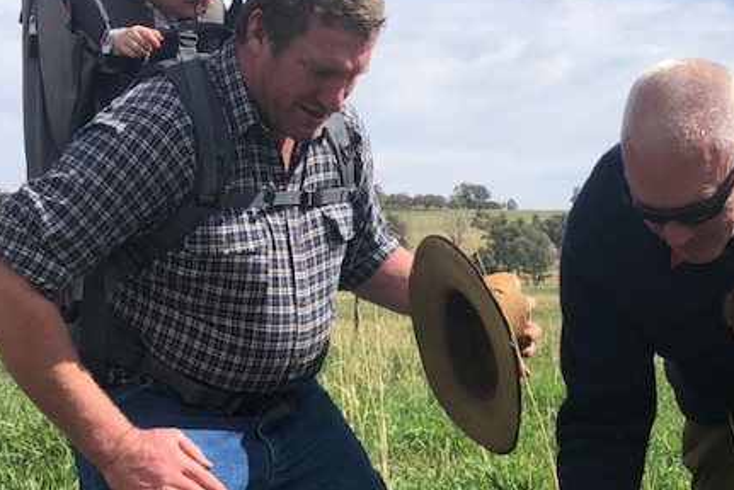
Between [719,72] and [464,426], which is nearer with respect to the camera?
[719,72]

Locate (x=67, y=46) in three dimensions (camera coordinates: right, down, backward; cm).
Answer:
(-98, -65, -353)

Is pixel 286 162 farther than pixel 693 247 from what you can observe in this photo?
Yes

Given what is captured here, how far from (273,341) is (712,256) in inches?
54.5

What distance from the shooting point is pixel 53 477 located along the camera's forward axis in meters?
4.36

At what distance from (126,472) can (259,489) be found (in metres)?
0.59

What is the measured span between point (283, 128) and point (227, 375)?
0.80 meters

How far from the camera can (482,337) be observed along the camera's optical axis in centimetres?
343

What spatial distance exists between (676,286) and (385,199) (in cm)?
192

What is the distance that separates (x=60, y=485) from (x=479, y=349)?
1911mm

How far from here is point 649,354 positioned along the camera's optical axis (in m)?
3.13

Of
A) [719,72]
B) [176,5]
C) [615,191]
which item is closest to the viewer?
[719,72]

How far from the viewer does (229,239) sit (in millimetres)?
3125

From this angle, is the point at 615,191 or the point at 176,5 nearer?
the point at 615,191

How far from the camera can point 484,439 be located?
119 inches

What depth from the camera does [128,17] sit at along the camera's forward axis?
12.2 ft

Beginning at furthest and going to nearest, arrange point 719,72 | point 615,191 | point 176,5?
point 176,5, point 615,191, point 719,72

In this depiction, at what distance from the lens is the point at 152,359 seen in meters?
3.28

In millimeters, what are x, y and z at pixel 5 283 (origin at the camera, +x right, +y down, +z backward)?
(-939, 103, -2808)

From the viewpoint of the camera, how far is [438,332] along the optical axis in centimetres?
336

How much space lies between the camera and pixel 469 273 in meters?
2.91

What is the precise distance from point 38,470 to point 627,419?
2.66m

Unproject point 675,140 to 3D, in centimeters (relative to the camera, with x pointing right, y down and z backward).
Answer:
(77, -26, -245)
